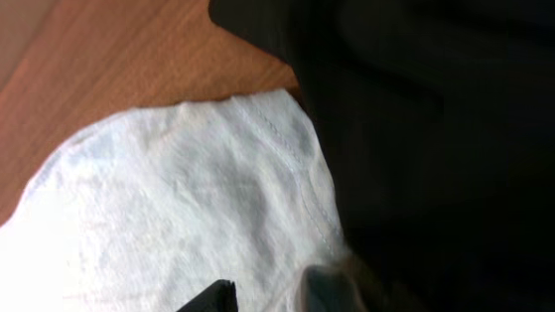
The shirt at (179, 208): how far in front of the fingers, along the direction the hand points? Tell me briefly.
Around 7.6 centimetres forward.
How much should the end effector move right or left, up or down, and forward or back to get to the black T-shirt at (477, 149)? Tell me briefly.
5.2 centimetres right, 3.7 centimetres up and 2.6 centimetres forward to reach the black T-shirt at (477, 149).
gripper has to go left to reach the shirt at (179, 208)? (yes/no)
yes
